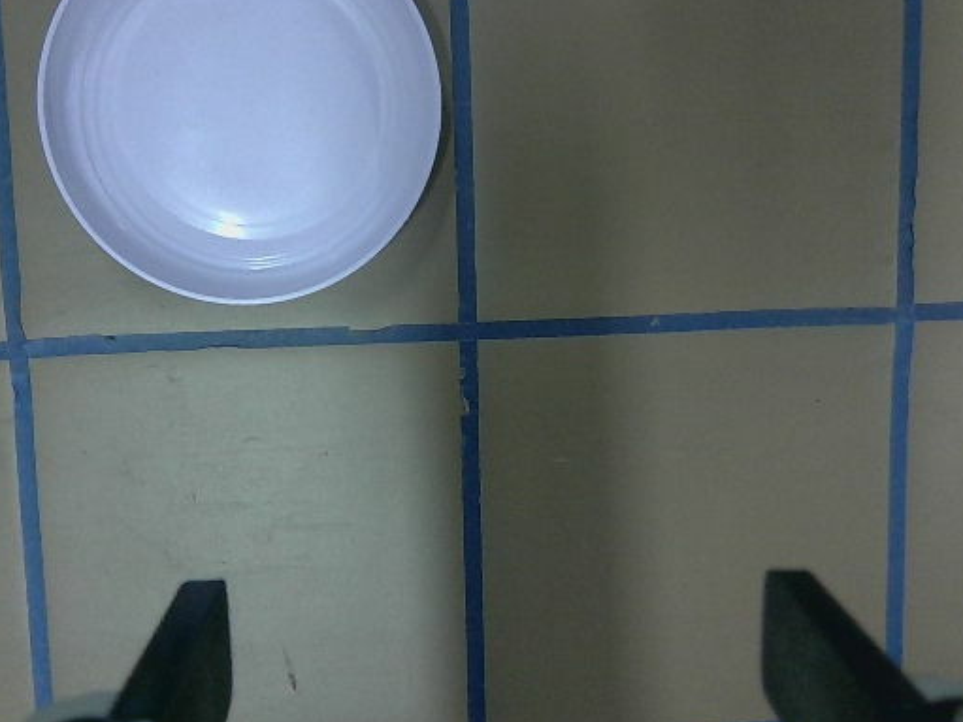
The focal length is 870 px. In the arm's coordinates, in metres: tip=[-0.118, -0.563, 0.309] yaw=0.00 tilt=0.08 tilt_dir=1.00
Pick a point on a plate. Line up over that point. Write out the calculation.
Plate: at (240, 106)
Going straight down, the gripper lands at: (428, 357)
Offset right in the image: about -0.095 m
Offset up in the image: about 0.136 m
Image right, in the arm's axes = (cos(yaw), sin(yaw)) = (cos(0.00), sin(0.00)) = (1.000, 0.000)
Image up, in the arm's axes = (-sin(yaw), cos(yaw)) = (0.000, 1.000)
Move = offset right * image right + offset up * image up = -0.095 * (1.000, 0.000) + 0.136 * (0.000, 1.000) = (-0.095, 0.136) m
Target = tip + move = (-0.118, -0.563) + (-0.095, 0.136) = (-0.213, -0.427) m
Length of the move = sqrt((-0.095)^2 + 0.136^2) = 0.166 m
Lined up already (within 0.02 m)? 0.166 >= 0.02, so no
